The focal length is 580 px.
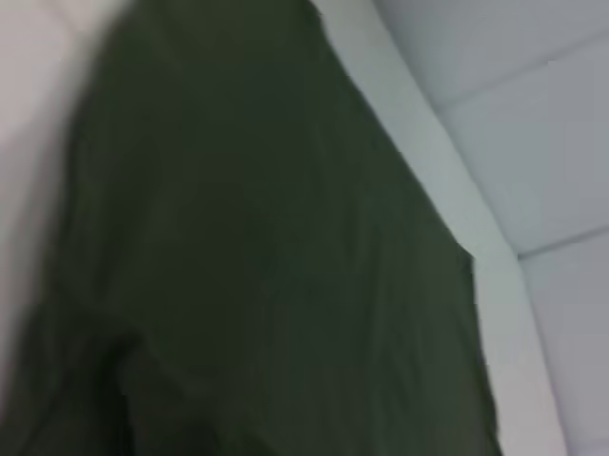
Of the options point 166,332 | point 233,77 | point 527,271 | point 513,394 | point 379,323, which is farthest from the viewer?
point 527,271

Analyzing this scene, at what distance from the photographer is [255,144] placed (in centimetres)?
34.6

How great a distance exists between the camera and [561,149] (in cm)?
93.6

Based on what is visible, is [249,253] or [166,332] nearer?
[166,332]

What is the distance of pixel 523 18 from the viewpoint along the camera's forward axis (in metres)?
0.797

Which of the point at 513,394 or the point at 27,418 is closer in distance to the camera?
the point at 27,418

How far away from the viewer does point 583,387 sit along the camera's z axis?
910 mm

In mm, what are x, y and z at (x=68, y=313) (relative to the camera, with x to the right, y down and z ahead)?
(-77, 27, 195)

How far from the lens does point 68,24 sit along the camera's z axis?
249 mm

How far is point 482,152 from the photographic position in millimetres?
955

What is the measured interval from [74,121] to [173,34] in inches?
4.00

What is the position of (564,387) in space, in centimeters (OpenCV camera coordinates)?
(42.3, 24.7, 92.7)

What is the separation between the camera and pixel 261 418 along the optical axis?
0.265m

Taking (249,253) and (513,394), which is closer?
(249,253)

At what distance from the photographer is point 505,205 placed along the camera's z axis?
102.9cm

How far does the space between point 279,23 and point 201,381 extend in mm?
306

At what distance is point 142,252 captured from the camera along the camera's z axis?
0.234 metres

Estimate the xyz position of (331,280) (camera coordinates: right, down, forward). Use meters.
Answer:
(0.022, 0.032, 0.373)

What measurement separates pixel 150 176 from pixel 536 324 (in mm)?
913

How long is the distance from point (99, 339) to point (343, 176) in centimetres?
28.3

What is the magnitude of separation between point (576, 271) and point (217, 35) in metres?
0.887

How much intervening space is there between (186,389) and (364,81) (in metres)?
0.461

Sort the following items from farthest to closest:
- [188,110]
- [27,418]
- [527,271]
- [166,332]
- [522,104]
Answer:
[527,271], [522,104], [188,110], [166,332], [27,418]
